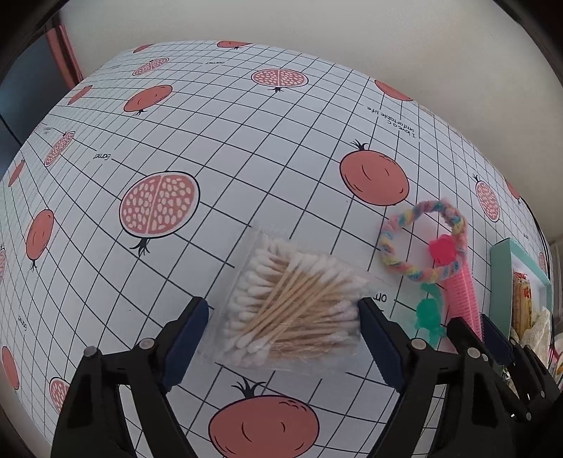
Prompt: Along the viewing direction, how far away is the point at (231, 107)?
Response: about 17.8 centimeters

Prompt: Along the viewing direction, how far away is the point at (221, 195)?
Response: about 14.4 centimeters

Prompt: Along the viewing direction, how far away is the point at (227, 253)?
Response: about 13.1 centimeters

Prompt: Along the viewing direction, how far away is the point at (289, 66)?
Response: about 22.0 centimeters

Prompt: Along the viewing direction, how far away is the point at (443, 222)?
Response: about 15.6 centimeters

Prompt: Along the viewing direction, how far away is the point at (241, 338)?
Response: about 11.2 centimeters

